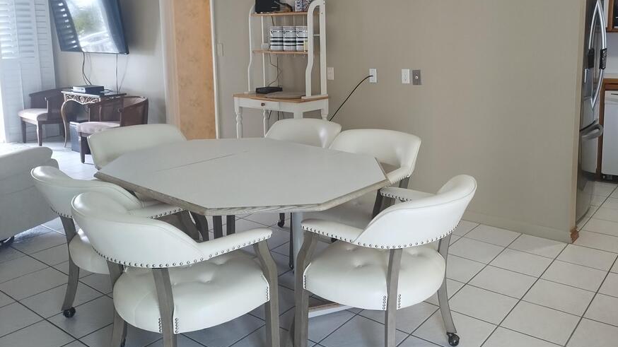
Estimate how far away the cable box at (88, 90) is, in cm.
666.1
